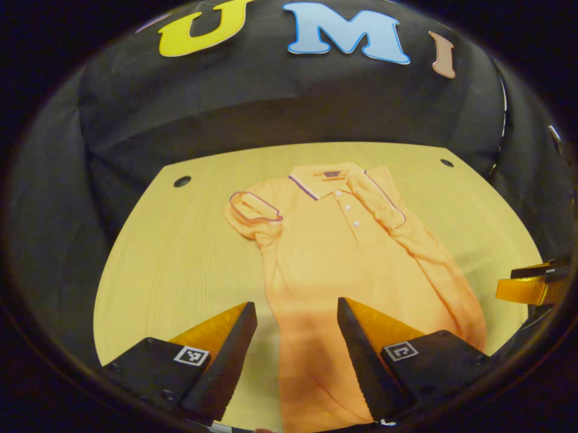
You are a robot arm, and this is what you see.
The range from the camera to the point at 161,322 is 0.213m.
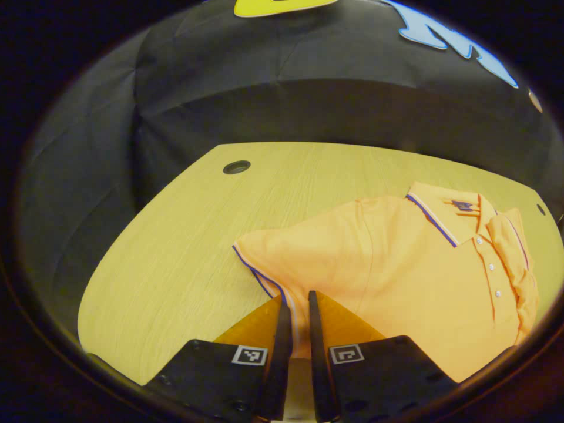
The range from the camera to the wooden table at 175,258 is 0.206m.
